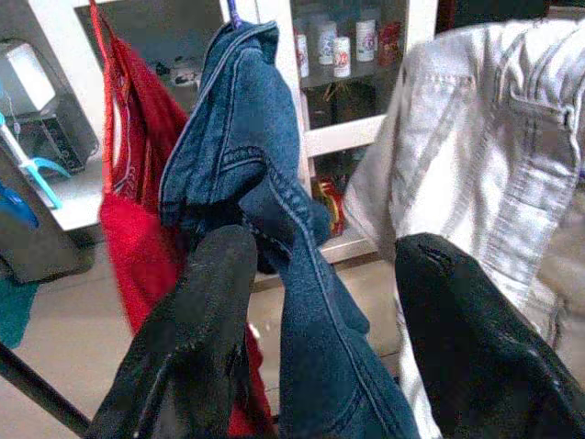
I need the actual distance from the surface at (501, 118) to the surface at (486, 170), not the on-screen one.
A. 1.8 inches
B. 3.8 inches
A
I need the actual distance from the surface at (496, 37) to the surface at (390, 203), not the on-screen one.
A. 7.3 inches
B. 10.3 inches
A
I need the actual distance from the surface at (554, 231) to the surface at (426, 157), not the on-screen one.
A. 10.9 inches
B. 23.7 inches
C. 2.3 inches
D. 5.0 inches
D
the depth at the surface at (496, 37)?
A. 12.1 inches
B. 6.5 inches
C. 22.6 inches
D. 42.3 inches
A
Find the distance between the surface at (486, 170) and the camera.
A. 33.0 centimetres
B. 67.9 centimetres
A
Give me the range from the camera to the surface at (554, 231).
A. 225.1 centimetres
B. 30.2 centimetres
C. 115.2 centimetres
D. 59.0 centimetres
B
